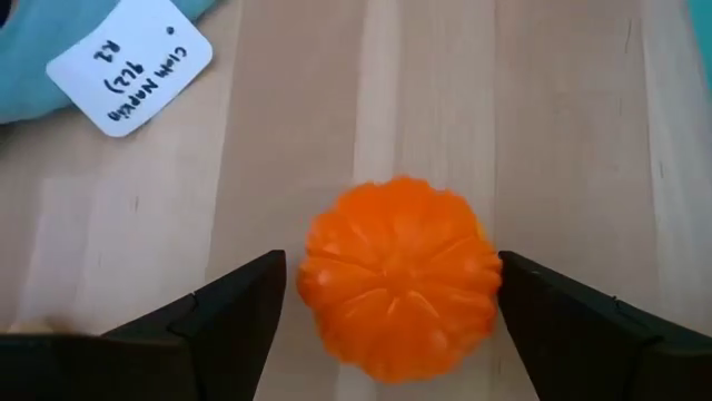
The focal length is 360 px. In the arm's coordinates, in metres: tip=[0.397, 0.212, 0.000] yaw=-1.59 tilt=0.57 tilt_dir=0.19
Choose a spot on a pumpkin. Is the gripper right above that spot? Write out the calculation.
Pumpkin: pixel (398, 277)
Going straight down, the gripper lands at: (392, 267)
Error right in the picture ≈ 0.002 m
Error up in the picture ≈ -0.003 m
Picture right, in the arm's axes = (cos(yaw), sin(yaw)) = (cos(-1.59), sin(-1.59)) = (-0.019, -1.000)
Picture up, in the arm's axes = (-sin(yaw), cos(yaw)) = (1.000, -0.019)
Move = error right · picture right + error up · picture up = 0.002 · (-0.019, -1.000) + (-0.003) · (1.000, -0.019) = (-0.003, -0.002) m
New position = tip + move = (0.397, 0.212) + (-0.003, -0.002) = (0.394, 0.210) m
Distance to move = √((-0.003)² + (-0.002)²) = 0.004 m
Lined up (within 0.02 m)? 0.004 < 0.02, so yes
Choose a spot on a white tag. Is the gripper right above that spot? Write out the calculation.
White tag: pixel (122, 72)
Going straight down, the gripper lands at: (392, 267)
Error right in the picture ≈ -0.095 m
Error up in the picture ≈ 0.069 m
Picture right, in the arm's axes = (cos(yaw), sin(yaw)) = (cos(-1.59), sin(-1.59)) = (-0.019, -1.000)
Picture up, in the arm's axes = (-sin(yaw), cos(yaw)) = (1.000, -0.019)
Move = error right · picture right + error up · picture up = -0.095 · (-0.019, -1.000) + 0.069 · (1.000, -0.019) = (0.071, 0.094) m
New position = tip + move = (0.397, 0.212) + (0.071, 0.094) = (0.468, 0.306) m
Distance to move = √(0.071² + 0.094²) = 0.118 m
Lined up (within 0.02 m)? 0.118 ≥ 0.02, so no
